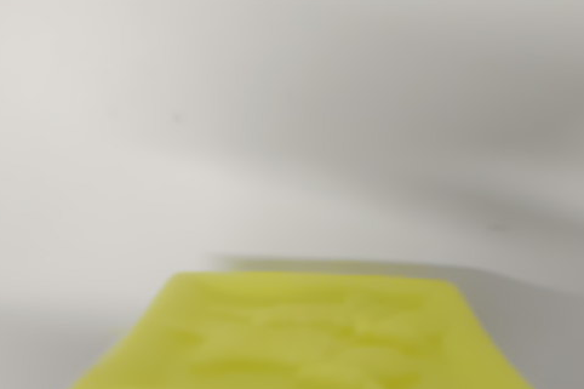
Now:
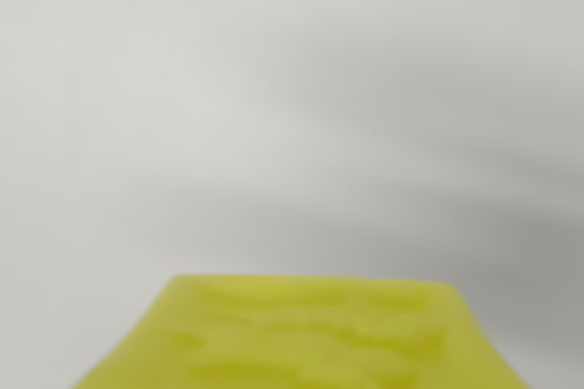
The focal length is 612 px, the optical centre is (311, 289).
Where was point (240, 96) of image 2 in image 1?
[121, 72]
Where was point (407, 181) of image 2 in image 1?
[556, 286]
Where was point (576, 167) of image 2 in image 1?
out of view
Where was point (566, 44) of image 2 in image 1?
out of view
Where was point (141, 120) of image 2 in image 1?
out of view
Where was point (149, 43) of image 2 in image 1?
out of view
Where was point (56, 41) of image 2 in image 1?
out of view
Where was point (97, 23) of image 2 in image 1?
out of view
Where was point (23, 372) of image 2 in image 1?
out of view
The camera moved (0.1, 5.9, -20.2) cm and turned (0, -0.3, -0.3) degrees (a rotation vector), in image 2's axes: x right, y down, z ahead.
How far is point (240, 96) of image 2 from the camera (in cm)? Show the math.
Same point in image 1: (121, 72)
Lens distortion: small
Without the rotation = (121, 72) rotated by (0, 0.3, 0.3) degrees = (126, 71)
Parallax in x = 126 − 240 = -114 px
Pixels from centre = 126 − 311 = -185 px
Depth = (focal length × move right − pixels from centre × move ahead) / parallax = (612 × 0.1 − (-185) × (-20.2)) / (-114) = (61.2 − 3737) / (-114) = -3675.8 / (-114) = 32.2 cm
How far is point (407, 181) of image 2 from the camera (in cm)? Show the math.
Same point in image 1: (556, 286)
Lens distortion: small
Without the rotation = (556, 286) rotated by (0, 0.3, 0.3) degrees = (560, 287)
Parallax in x = 560 − 407 = 153 px
Pixels from centre = 560 − 311 = 249 px
Depth = (focal length × move right − pixels from centre × move ahead) / parallax = (612 × 0.1 − 249 × (-20.2)) / 153 = (61.2 − (-5029.8)) / 153 = 5091 / 153 = 33.3 cm
